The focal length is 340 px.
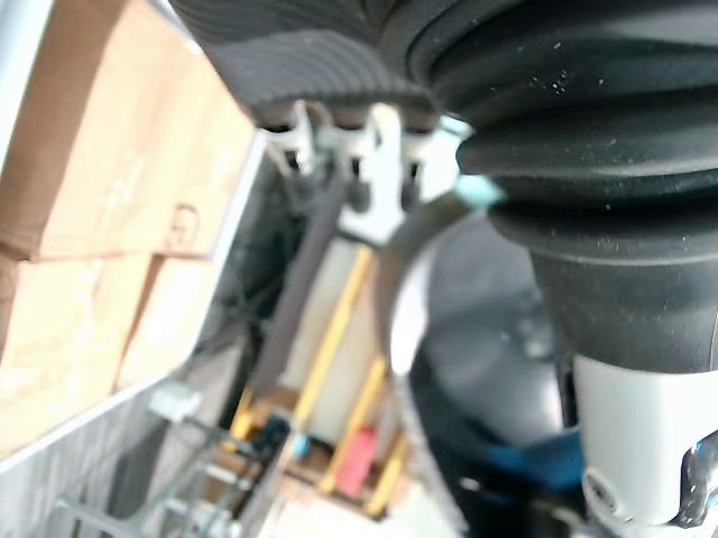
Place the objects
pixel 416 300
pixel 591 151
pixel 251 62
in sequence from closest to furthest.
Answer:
pixel 591 151
pixel 251 62
pixel 416 300

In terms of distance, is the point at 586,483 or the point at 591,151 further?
the point at 586,483

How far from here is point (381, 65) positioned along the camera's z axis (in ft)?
0.265

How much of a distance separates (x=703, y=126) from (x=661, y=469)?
0.248 ft

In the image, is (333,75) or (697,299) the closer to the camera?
(697,299)

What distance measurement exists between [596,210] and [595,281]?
17 mm

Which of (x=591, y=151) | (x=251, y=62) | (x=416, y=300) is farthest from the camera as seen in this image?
(x=416, y=300)

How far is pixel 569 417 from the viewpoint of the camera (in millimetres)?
101

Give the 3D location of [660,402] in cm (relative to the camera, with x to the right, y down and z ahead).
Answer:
(6.3, 2.6, 7.3)

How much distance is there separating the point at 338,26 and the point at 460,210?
9.8 cm

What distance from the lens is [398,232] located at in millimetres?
173

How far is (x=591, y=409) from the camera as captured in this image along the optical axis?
8.5 cm

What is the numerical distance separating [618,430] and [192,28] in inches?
5.41

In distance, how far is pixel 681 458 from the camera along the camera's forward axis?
75mm

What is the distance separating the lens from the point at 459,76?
6.1cm

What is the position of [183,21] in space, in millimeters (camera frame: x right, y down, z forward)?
(-42, -59, 76)

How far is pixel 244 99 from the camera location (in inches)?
3.91

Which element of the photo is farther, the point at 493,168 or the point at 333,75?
the point at 333,75

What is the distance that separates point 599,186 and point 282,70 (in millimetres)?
79

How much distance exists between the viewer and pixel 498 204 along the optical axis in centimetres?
7.9

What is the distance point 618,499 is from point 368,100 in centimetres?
12.7

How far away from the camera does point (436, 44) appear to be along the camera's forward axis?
0.059 metres

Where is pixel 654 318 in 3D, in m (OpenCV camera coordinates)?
(0.057, 0.008, 0.068)
